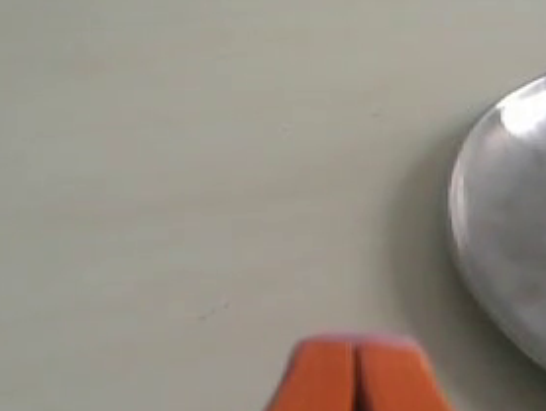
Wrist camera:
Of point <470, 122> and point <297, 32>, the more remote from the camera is point <297, 32>.
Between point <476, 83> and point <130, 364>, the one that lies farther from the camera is point <476, 83>.
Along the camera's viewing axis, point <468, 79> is 0.491 m out.
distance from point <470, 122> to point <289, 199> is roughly 0.102 m
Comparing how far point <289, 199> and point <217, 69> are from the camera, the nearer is point <289, 199>.
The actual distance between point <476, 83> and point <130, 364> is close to 0.234 m.
